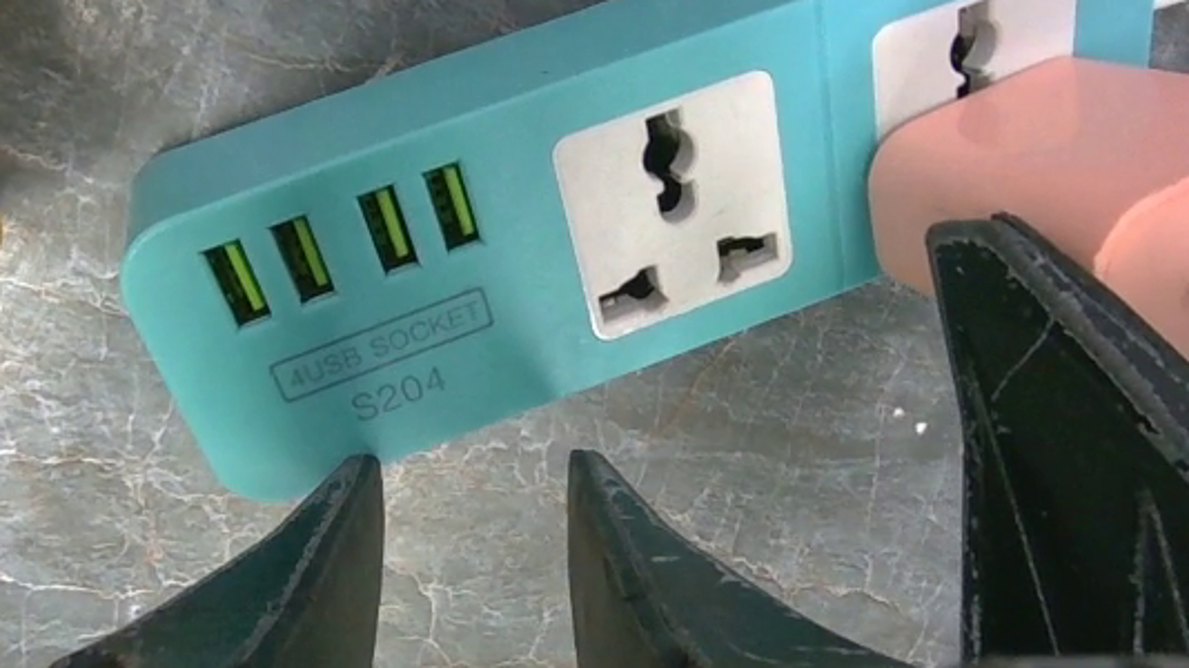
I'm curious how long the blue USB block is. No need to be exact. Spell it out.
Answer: fifteen centimetres
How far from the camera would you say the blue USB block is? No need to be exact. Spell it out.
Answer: fourteen centimetres
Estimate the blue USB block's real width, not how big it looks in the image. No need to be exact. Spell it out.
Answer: five centimetres
